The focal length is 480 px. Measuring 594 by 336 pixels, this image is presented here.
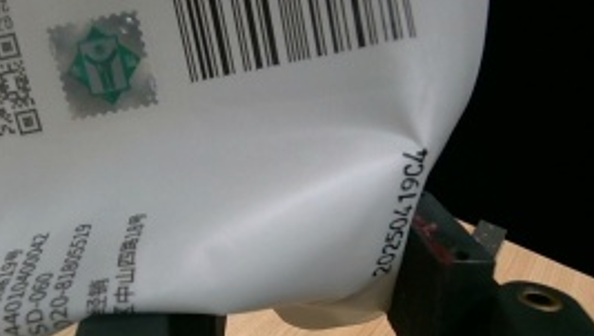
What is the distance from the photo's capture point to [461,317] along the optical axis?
7.3 cm

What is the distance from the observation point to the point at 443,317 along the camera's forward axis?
73 mm

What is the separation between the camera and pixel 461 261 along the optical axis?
0.072 meters

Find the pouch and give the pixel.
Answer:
(152,150)

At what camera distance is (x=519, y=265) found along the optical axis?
338 millimetres
